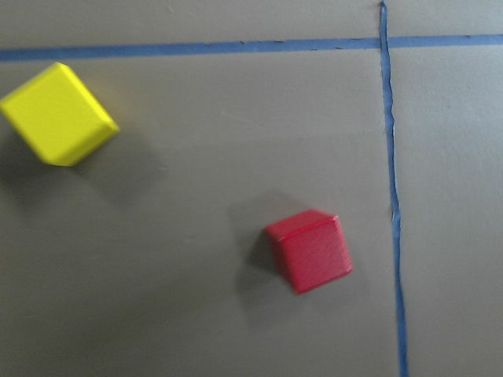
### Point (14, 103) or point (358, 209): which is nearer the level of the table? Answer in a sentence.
Of point (14, 103) and point (358, 209), point (358, 209) is lower.

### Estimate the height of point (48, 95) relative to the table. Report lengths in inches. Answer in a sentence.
Relative to the table, the height of point (48, 95) is 1.9 inches.

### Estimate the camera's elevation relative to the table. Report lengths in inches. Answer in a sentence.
The lens's height over the table is 12.3 inches.

